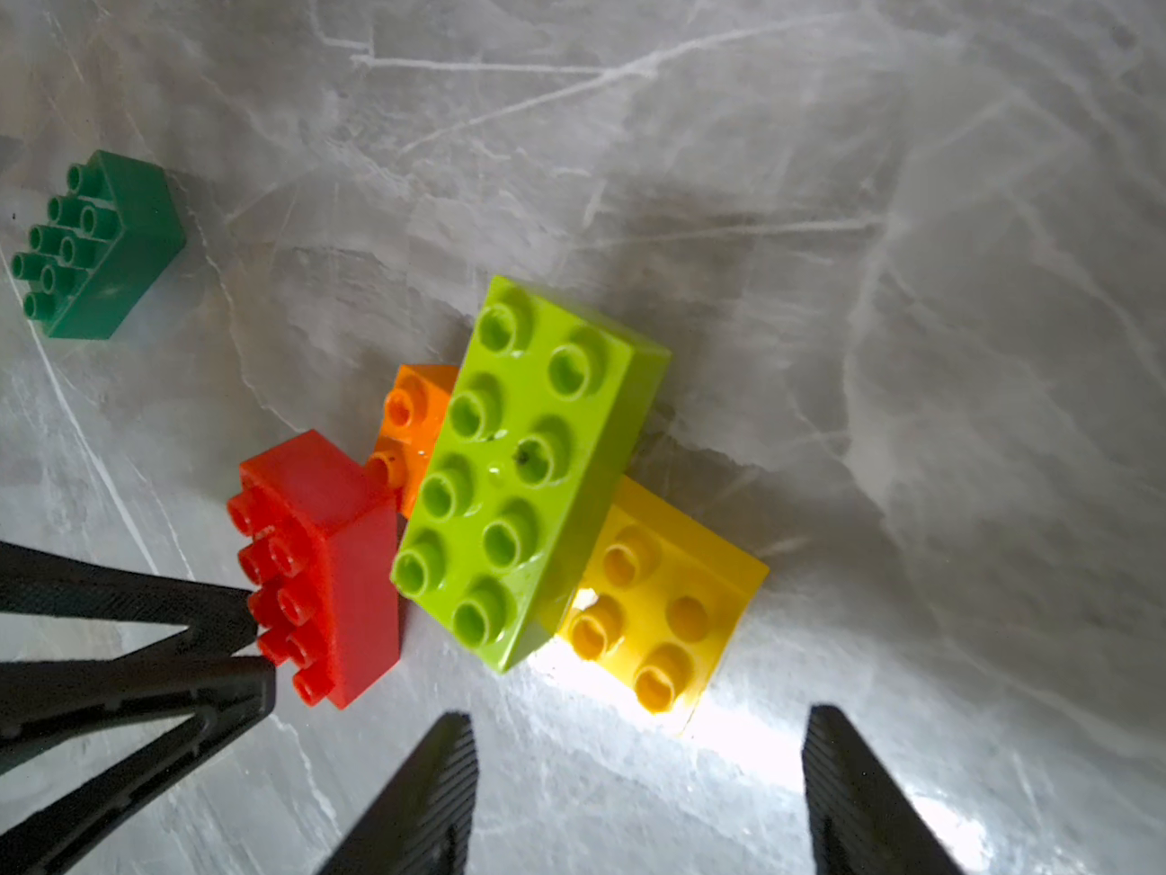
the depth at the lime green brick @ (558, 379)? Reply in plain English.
Approximately 10.6 cm.
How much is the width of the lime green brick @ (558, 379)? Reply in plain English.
That'd be about 3.6 cm.
